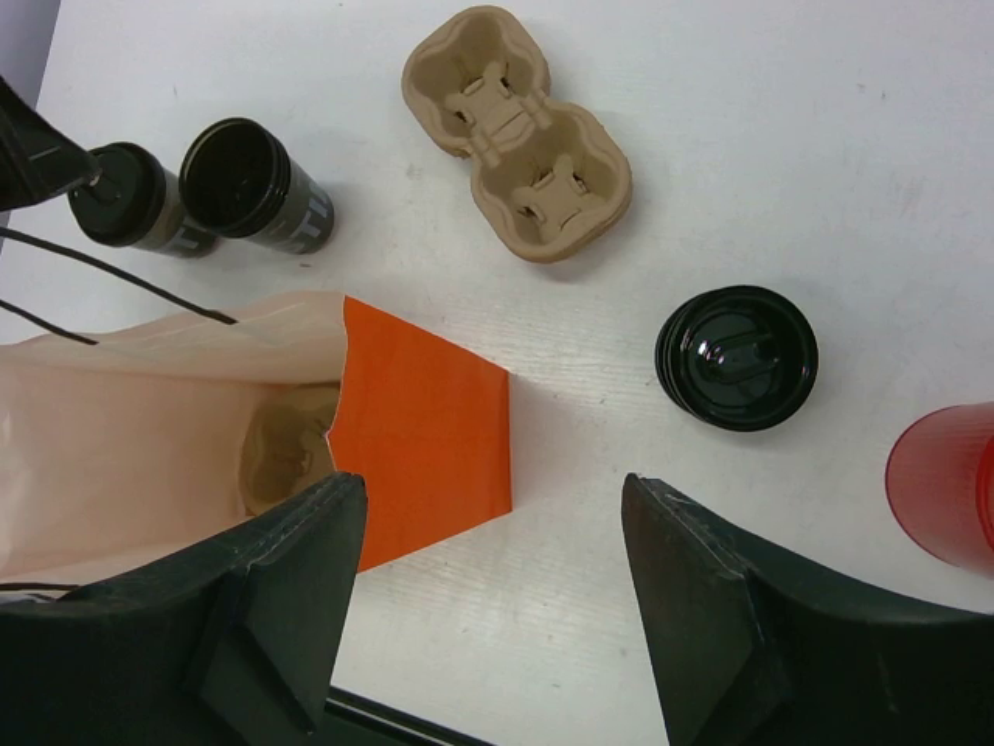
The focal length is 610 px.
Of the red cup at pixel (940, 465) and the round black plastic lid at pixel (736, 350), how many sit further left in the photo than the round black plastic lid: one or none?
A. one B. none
B
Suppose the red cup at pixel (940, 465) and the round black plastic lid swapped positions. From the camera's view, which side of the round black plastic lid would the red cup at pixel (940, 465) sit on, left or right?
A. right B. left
B
